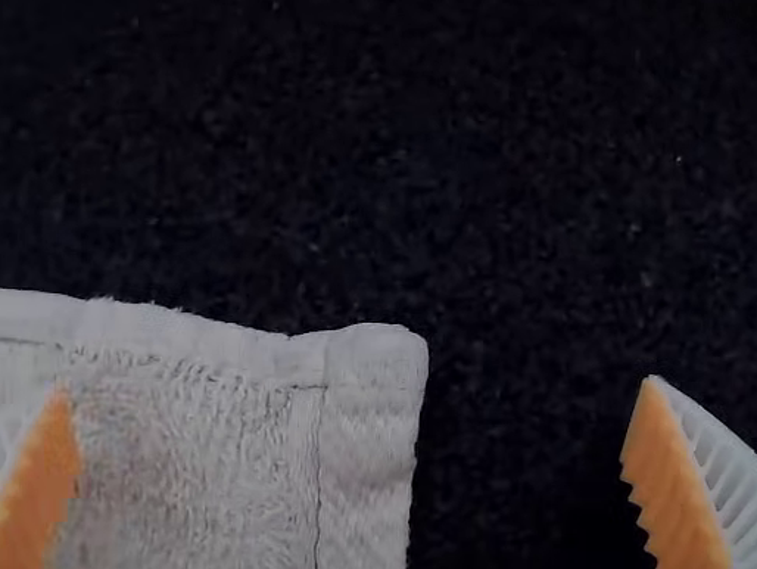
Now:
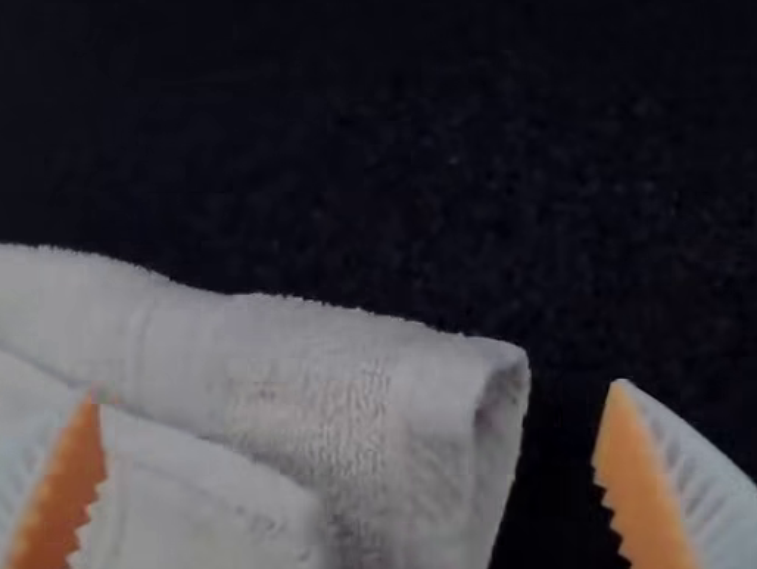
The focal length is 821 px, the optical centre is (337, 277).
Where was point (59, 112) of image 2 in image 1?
out of view
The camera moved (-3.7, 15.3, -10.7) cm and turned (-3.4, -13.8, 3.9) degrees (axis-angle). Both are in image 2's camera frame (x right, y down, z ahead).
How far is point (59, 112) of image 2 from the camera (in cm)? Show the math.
Match in image 1: out of view, so can't triangulate
Estimated depth ≈ 25.9 cm
